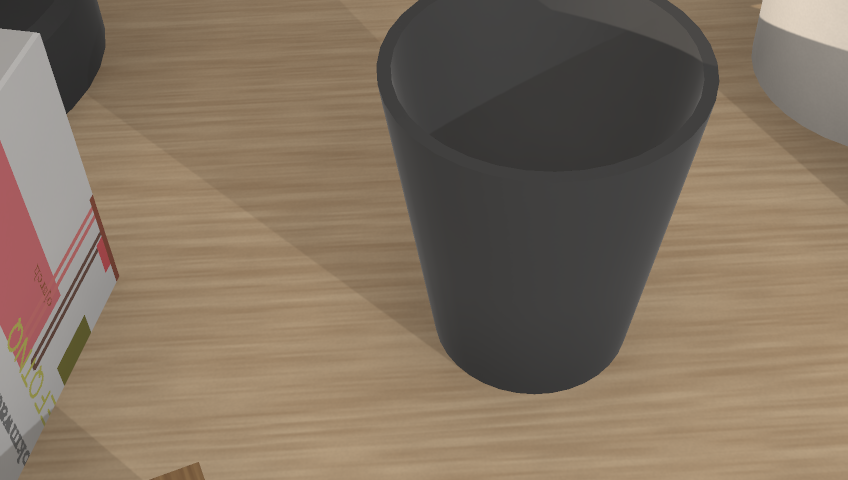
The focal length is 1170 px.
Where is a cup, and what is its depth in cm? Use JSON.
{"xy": [551, 105], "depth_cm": 28.9}
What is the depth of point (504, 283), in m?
0.251
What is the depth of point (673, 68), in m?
0.259
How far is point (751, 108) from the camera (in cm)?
35.8
